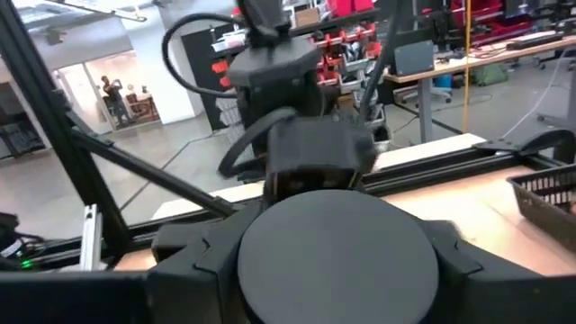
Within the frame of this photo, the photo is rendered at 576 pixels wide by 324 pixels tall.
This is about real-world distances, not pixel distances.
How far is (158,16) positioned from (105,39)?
85.0cm

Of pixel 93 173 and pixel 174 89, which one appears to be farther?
pixel 174 89

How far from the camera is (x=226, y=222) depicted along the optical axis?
85 mm

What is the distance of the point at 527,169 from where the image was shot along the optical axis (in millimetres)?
473

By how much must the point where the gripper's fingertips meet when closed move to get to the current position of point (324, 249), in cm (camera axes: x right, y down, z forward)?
(-0.2, 0.3, -3.8)

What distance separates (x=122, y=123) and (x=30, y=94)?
496.6cm

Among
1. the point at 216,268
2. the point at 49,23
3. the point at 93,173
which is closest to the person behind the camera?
the point at 216,268

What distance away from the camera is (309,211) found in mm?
82

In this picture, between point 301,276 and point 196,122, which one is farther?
point 196,122

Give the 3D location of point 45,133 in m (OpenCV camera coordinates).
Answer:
(-0.378, -0.046, 0.448)

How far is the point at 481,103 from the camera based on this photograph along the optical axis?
3189 mm

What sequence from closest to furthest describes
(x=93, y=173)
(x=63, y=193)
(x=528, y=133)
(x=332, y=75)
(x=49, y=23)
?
1. (x=93, y=173)
2. (x=332, y=75)
3. (x=528, y=133)
4. (x=63, y=193)
5. (x=49, y=23)

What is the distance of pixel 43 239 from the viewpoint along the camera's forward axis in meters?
0.58

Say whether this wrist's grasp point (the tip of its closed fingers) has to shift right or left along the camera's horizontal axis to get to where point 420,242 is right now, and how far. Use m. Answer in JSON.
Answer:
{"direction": "right", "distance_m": 0.022}

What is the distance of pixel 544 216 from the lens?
1.106 ft

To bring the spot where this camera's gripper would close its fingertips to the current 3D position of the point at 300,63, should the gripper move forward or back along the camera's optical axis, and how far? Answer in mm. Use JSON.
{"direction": "forward", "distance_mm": 83}

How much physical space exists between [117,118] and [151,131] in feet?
1.74

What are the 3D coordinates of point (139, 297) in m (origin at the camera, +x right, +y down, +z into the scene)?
(-0.018, 0.016, 0.035)

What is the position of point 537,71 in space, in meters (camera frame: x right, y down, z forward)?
(3.210, -1.183, 3.734)

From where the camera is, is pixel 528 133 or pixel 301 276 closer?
pixel 301 276

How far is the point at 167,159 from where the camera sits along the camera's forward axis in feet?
11.71

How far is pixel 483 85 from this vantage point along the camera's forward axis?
147.14 inches

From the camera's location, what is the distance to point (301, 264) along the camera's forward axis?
69mm

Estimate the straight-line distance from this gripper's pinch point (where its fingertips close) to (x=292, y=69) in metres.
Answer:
0.12

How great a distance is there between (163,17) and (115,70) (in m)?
1.09

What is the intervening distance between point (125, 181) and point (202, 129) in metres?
1.38

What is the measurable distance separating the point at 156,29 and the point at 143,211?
312.9 cm
